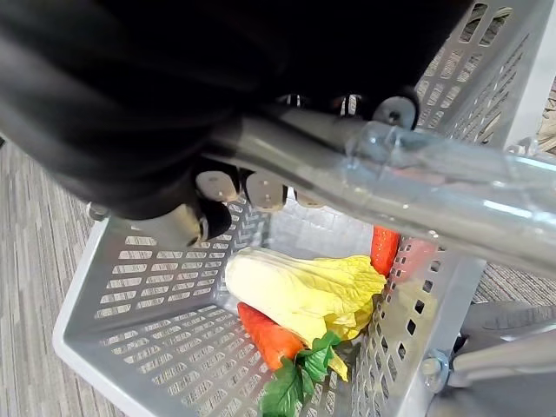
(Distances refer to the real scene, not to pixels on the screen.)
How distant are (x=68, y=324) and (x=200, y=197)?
233mm

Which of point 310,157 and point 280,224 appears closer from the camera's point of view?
point 310,157

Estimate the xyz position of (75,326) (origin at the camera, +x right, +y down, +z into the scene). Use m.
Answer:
(-0.179, 0.098, 0.239)

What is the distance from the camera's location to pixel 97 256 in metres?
0.242

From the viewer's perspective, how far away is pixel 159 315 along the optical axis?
12.53 inches

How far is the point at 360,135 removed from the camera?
2.61 inches

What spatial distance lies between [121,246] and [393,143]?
263 millimetres

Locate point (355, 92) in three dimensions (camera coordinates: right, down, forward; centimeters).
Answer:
(2.3, -3.5, 7.2)

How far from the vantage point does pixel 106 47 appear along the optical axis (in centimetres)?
4.4

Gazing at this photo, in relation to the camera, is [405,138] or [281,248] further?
[281,248]

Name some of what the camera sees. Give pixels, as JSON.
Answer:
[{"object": "orange carrot", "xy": [265, 334]}, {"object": "pale yellow-green cabbage", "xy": [299, 291]}]

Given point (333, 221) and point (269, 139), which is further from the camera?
point (333, 221)

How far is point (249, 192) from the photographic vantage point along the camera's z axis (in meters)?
0.091

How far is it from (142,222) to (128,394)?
198 millimetres

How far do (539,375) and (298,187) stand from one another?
0.176 m

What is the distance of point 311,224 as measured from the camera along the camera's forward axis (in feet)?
1.331

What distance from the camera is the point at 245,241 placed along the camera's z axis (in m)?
0.428

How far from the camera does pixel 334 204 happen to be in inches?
2.76
